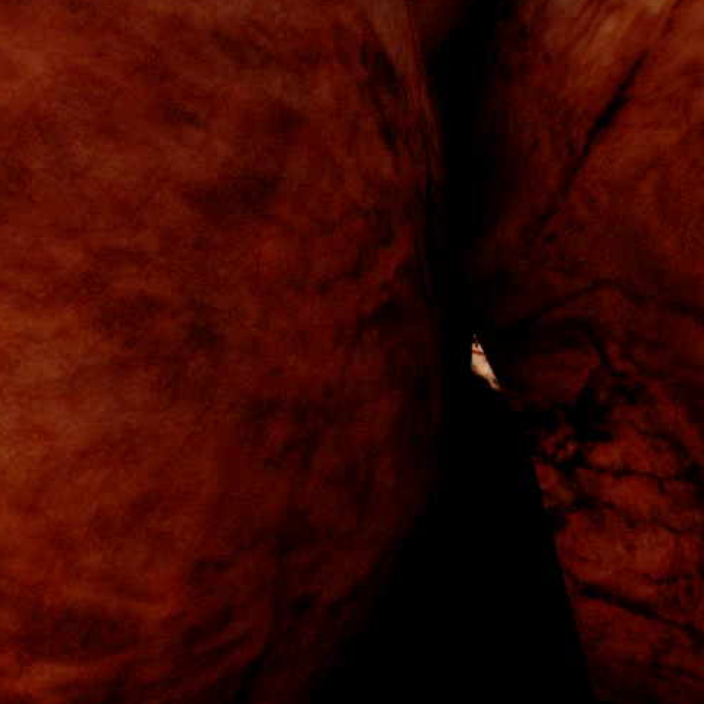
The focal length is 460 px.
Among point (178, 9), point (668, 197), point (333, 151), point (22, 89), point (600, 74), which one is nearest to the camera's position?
point (22, 89)

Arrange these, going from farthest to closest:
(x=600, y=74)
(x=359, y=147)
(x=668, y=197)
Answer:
1. (x=600, y=74)
2. (x=668, y=197)
3. (x=359, y=147)

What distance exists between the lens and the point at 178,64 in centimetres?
190

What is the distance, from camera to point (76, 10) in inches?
70.1

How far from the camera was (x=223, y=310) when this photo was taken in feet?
6.52

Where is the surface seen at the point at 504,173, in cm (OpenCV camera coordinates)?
(162, -189, 471)

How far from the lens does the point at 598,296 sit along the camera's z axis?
12.5 feet

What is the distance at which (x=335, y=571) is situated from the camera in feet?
10.2

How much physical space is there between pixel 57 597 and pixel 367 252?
80.4 inches

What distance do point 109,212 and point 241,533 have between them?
1478 millimetres

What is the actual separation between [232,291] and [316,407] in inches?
31.4

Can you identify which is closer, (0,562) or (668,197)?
(0,562)

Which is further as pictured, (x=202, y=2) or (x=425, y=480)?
(x=425, y=480)

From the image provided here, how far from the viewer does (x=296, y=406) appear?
2349mm

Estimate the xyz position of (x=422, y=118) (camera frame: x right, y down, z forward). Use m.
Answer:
(0.51, -1.69, 3.24)

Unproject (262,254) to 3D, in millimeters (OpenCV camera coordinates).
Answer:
(-386, -434, 2044)

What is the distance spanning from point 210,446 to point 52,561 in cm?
65

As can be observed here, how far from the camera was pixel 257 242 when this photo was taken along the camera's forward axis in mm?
2033

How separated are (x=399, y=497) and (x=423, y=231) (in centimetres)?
200

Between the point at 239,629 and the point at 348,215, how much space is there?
2188 millimetres

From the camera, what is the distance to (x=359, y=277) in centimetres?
260

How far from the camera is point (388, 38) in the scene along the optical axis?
248 centimetres

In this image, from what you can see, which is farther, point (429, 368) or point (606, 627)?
point (606, 627)
